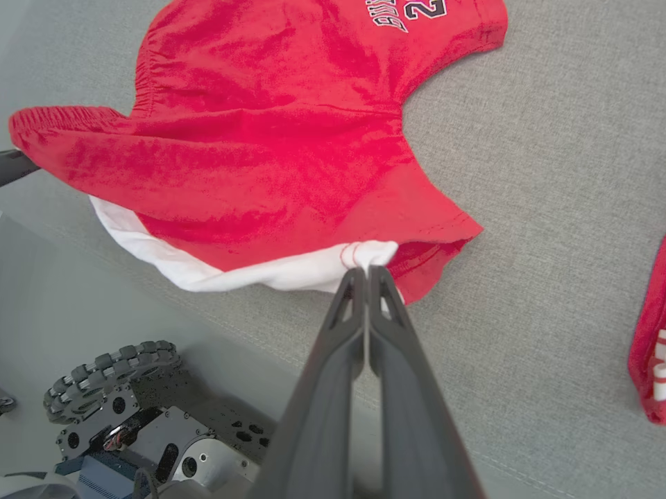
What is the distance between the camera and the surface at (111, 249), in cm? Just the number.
30.9

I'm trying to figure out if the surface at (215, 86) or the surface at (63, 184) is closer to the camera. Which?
surface at (215, 86)

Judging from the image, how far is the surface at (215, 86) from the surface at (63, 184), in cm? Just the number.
17.8

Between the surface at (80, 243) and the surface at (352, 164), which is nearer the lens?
surface at (352, 164)

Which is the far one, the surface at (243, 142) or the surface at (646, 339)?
surface at (243, 142)

